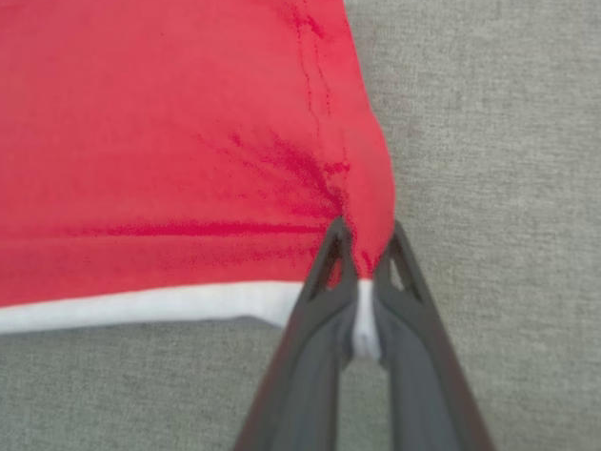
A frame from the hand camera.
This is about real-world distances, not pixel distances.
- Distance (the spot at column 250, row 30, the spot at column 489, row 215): 11.2 centimeters
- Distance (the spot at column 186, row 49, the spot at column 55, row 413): 14.1 centimeters
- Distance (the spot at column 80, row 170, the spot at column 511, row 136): 15.7 centimeters
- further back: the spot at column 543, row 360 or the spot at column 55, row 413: the spot at column 55, row 413
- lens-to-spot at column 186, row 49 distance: 17.9 centimeters
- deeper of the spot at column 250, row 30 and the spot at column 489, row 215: the spot at column 250, row 30
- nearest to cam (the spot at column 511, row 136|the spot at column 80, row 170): the spot at column 511, row 136
